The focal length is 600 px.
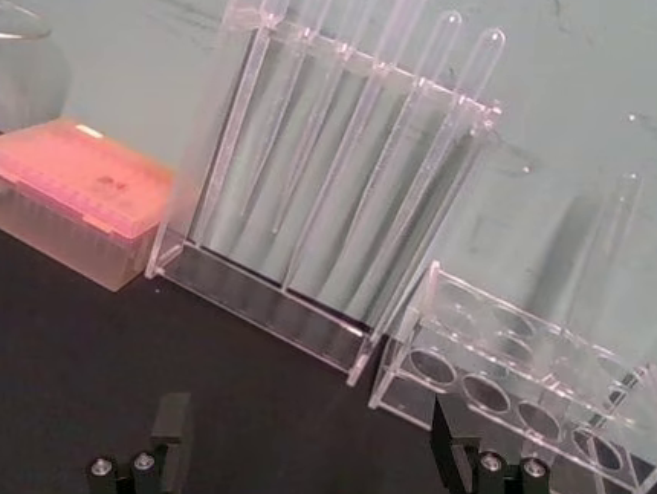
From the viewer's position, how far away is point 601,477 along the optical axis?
1.283 ft

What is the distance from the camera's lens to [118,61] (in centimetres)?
41.2

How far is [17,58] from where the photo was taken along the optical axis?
34.9 cm

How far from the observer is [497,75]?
0.36 m

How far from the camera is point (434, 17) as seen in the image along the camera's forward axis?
1.152 feet

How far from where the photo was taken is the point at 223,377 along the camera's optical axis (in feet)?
1.12

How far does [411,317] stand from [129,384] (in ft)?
0.64

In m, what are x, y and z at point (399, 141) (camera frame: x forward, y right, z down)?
(0.380, 0.044, -0.067)

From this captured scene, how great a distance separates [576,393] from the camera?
40.6 centimetres

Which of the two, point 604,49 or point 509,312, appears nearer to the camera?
point 604,49

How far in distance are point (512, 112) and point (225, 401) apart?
236 mm

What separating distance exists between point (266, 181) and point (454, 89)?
0.14m

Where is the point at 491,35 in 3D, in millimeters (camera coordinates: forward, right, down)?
(346, 93, -121)

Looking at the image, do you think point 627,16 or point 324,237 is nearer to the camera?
point 627,16

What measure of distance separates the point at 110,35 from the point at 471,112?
0.25 m

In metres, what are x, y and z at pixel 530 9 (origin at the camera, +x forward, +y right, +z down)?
(0.339, 0.113, -0.133)

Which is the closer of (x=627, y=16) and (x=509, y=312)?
(x=627, y=16)

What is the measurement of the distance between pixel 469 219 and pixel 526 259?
4.4cm

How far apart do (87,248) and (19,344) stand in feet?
0.25

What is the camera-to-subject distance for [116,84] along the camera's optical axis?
41.9 cm

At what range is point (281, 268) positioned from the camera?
439 millimetres
